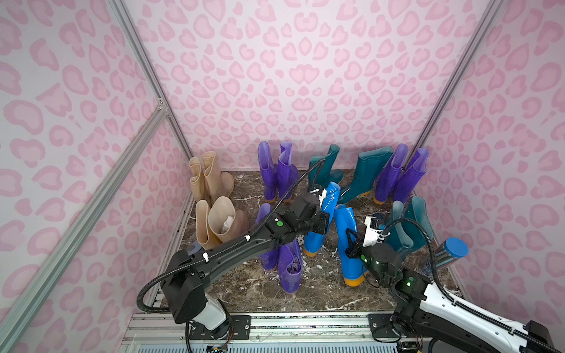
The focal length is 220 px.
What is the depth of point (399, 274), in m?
0.57
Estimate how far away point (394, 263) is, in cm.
54.0
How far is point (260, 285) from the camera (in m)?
0.85
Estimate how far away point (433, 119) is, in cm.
100.2
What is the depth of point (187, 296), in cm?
40.4
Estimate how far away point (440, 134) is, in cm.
100.5
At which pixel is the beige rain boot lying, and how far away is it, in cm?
(201, 205), 77.7 cm
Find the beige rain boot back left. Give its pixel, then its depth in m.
(194, 163), 0.901 m
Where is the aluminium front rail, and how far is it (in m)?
(346, 332), 0.741 m
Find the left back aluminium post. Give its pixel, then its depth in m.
(181, 154), 1.134 m
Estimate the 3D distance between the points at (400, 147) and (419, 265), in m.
0.49
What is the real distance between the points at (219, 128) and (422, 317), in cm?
107.5
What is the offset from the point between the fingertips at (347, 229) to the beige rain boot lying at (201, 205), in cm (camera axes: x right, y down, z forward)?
-51.3, -8.2, 1.4
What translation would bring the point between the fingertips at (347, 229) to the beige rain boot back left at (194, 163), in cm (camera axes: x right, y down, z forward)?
-59.2, -24.3, 13.8
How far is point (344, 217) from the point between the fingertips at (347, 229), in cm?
4.6
